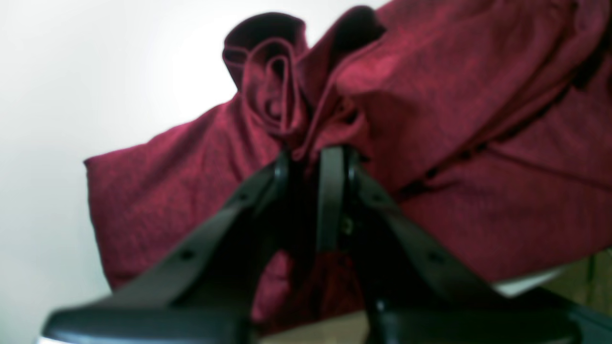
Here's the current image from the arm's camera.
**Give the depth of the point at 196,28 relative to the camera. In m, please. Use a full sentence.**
Relative to the camera, the point at 196,28 sits at a depth of 0.208 meters.

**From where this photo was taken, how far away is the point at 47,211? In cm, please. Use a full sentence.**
From the viewpoint of this photo, the point at 47,211 is 21.2 centimeters away.

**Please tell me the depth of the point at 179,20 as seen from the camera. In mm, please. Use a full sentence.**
The distance between the lens and the point at 179,20 is 211 millimeters.

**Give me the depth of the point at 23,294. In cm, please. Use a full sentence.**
The point at 23,294 appears at a camera distance of 20.7 centimeters.

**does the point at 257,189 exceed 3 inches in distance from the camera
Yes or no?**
Yes

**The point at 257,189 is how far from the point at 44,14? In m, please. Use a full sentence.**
The actual distance between the point at 44,14 and the point at 257,189 is close to 0.313 meters.

